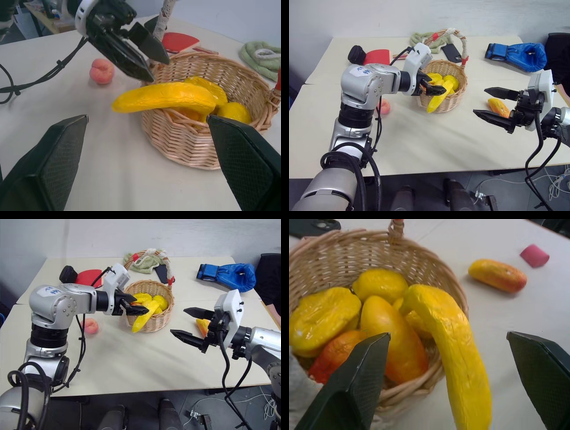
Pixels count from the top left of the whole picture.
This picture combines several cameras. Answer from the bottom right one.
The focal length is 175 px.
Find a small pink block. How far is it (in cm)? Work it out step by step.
Location: (535, 255)
Opposite edges: (526, 248), (544, 264)
Size in the image = √((544 − 526)² + (264 − 248)²) = 24 px
Actual size ≈ 6.2 cm
Distance from the camera = focal length × actual size ÷ size in the image = 175 × 6.2 ÷ 24 = 45.2 cm
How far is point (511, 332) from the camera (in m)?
0.099
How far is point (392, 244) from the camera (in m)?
0.236
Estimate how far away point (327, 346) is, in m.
0.170
